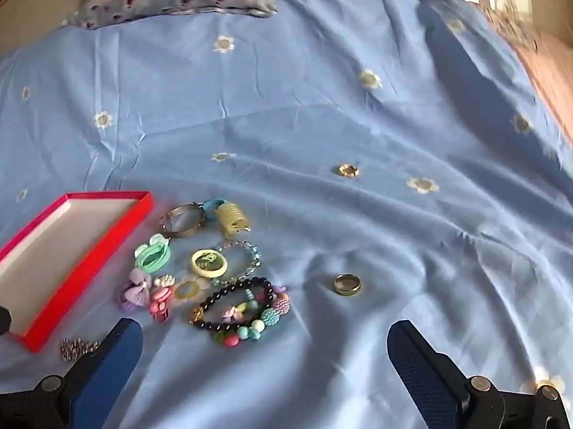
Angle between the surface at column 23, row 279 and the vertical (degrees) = 88
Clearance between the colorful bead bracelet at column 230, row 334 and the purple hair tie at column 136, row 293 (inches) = 2.3
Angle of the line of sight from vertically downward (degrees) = 58
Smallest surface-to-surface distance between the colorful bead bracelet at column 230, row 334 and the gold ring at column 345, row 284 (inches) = 2.0
